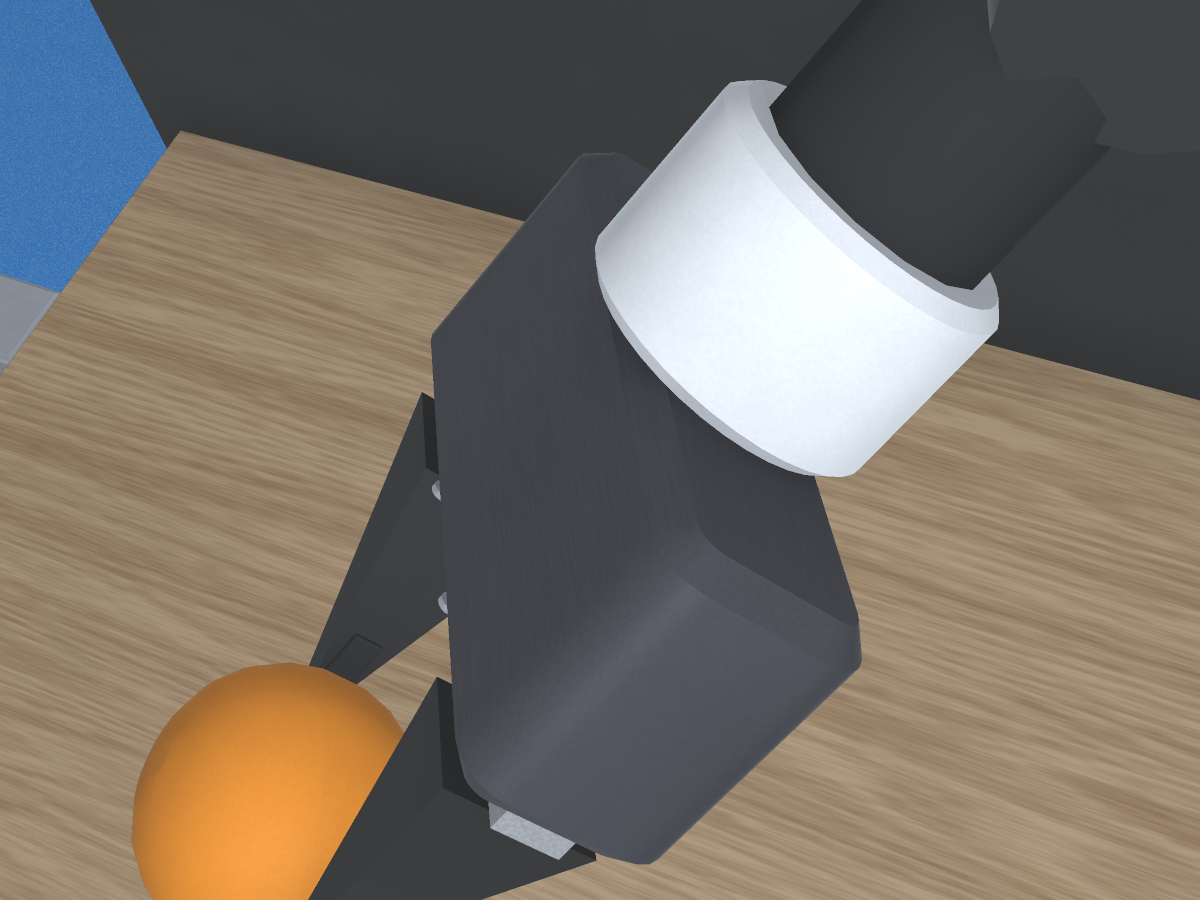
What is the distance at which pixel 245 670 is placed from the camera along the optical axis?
41.1cm

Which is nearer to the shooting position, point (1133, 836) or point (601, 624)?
point (601, 624)

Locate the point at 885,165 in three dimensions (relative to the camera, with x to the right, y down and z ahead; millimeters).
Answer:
(45, -45, 319)

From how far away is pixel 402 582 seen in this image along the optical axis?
0.422m

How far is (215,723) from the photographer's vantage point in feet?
1.296

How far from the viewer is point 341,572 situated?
0.599 metres

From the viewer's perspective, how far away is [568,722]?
1.028 feet

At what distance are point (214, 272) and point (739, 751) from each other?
401mm

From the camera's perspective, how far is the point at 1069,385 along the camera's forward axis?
59.0 centimetres

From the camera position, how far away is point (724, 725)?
31.6 cm

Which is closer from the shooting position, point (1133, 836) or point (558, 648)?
point (558, 648)

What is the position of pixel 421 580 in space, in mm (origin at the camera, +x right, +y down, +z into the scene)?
(-37, 27, 422)

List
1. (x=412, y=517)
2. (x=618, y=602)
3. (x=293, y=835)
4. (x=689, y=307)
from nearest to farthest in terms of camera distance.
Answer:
(x=618, y=602) < (x=689, y=307) < (x=293, y=835) < (x=412, y=517)

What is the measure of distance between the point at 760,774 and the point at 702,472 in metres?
0.235

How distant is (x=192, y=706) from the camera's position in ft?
1.329

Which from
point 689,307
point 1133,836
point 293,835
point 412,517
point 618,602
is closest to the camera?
point 618,602

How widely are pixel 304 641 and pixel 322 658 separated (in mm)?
157

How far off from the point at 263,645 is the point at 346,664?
164 millimetres

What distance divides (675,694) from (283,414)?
347mm

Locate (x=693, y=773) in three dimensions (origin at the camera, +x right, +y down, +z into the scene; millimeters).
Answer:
(15, 51, 322)

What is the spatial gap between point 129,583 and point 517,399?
27.6cm

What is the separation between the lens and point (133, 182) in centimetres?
201.4

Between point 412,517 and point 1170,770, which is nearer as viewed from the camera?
point 412,517
